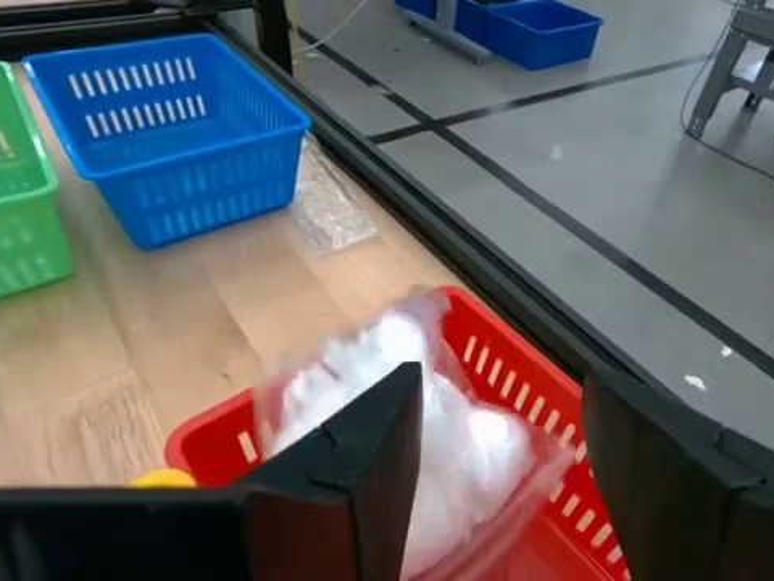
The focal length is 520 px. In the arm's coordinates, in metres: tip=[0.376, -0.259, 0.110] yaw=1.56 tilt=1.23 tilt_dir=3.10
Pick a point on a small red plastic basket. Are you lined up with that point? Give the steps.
Small red plastic basket: pixel (566, 549)
Where the gripper would land if lowered vertically: (462, 543)
Error right in the picture: about 0.041 m
Error up in the picture: about 0.012 m
Picture right, in the arm's axes = (cos(yaw), sin(yaw)) = (cos(1.56), sin(1.56)) = (0.011, 1.000)
Picture up, in the arm's axes = (-sin(yaw), cos(yaw)) = (-1.000, 0.011)
Move = error right * picture right + error up * picture up = 0.041 * (0.011, 1.000) + 0.012 * (-1.000, 0.011) = (-0.012, 0.041) m
New position = tip + move = (0.376, -0.259) + (-0.012, 0.041) = (0.364, -0.218) m
Length of the move = sqrt((-0.012)^2 + 0.041^2) = 0.043 m
Lined up (within 0.02 m)? 0.043 >= 0.02, so no
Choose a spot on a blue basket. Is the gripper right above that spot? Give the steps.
Blue basket: pixel (179, 128)
Where the gripper would land if lowered vertically: (462, 543)
Error right in the picture: about -0.198 m
Error up in the picture: about 0.284 m
Picture right, in the arm's axes = (cos(yaw), sin(yaw)) = (cos(1.56), sin(1.56)) = (0.011, 1.000)
Picture up, in the arm's axes = (-sin(yaw), cos(yaw)) = (-1.000, 0.011)
Move = error right * picture right + error up * picture up = -0.198 * (0.011, 1.000) + 0.284 * (-1.000, 0.011) = (-0.286, -0.195) m
New position = tip + move = (0.376, -0.259) + (-0.286, -0.195) = (0.090, -0.454) m
Length of the move = sqrt((-0.286)^2 + (-0.195)^2) = 0.346 m
Lined up (within 0.02 m)? 0.346 >= 0.02, so no
